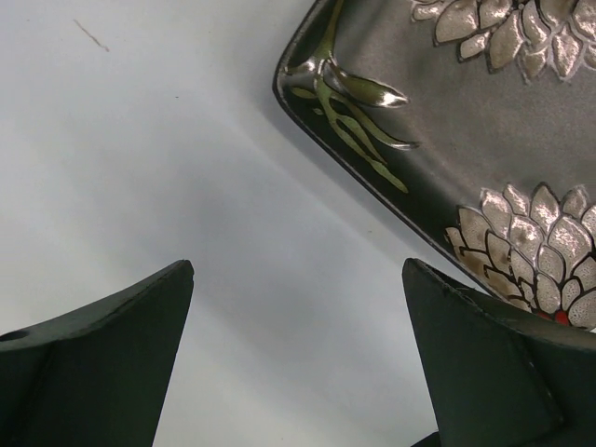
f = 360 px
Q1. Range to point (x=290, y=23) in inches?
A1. 7.3 inches.

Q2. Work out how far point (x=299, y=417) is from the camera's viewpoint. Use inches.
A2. 9.7 inches.

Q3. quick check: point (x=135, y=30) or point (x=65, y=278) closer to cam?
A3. Point (x=135, y=30).

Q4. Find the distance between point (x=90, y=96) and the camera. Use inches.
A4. 8.5 inches.

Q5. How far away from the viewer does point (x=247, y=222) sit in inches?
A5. 8.5 inches.

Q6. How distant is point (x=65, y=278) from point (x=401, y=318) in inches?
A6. 9.0 inches.

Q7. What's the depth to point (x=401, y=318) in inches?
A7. 8.4 inches.

